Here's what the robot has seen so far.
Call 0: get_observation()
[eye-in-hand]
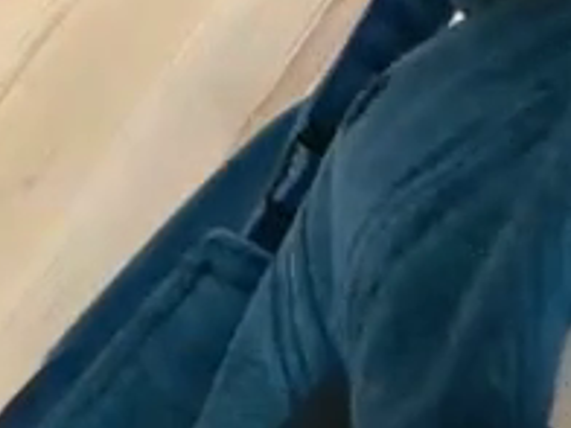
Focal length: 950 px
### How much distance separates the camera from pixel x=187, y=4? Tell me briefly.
Its depth is about 11.9 inches.

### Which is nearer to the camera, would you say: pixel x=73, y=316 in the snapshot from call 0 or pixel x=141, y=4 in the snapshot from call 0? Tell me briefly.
Going with pixel x=73, y=316 in the snapshot from call 0.

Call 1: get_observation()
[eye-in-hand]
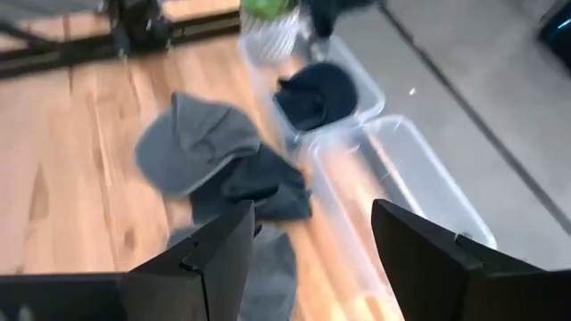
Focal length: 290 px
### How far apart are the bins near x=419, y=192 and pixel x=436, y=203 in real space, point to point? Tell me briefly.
Looks like 1.7 inches.

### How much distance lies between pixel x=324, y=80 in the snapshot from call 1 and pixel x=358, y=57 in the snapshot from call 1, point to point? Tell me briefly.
My estimate is 62.4 inches.

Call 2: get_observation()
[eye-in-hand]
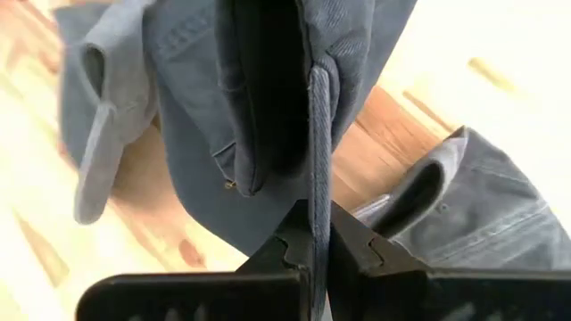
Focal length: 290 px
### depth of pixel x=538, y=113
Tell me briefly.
About 8.7 inches.

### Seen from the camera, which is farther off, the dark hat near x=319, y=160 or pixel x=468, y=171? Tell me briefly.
Pixel x=468, y=171 is further.

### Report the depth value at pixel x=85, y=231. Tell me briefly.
The camera is 12.4 inches from pixel x=85, y=231.

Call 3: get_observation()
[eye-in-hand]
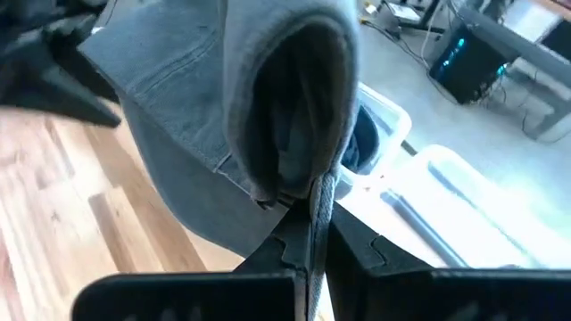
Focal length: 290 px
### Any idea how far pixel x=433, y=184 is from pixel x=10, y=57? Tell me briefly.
Close to 19.6 inches.

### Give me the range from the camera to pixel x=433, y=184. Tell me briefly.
Somewhere near 17.9 inches.

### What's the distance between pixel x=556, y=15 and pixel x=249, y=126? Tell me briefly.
approx 133.9 inches

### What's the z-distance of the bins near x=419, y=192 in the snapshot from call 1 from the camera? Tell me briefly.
Roughly 20.3 inches from the viewpoint.

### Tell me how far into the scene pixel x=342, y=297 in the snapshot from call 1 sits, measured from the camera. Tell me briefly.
About 18.8 inches from the camera.

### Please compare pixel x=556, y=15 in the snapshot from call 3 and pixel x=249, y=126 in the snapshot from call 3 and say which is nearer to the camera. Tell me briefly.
Pixel x=249, y=126 in the snapshot from call 3 is closer to the camera.

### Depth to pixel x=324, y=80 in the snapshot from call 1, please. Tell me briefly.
It's 21.9 inches away.

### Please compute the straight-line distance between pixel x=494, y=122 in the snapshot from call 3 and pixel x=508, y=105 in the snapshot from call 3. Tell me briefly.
roughly 17.8 inches

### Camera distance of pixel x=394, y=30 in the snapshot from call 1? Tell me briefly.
85.2 inches, roughly.

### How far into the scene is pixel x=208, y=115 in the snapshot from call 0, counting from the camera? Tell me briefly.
That's 11.0 inches.

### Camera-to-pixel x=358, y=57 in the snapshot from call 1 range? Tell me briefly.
It's roughly 78.2 inches from the lens.

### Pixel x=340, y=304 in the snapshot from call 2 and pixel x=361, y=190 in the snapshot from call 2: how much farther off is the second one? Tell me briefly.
The gap is 7.0 inches.

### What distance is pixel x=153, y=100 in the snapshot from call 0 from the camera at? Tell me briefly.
11.3 inches or so.

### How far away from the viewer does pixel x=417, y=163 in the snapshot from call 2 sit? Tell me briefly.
6.7 inches, roughly.

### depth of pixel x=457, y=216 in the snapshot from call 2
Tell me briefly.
Roughly 8.3 inches from the viewpoint.

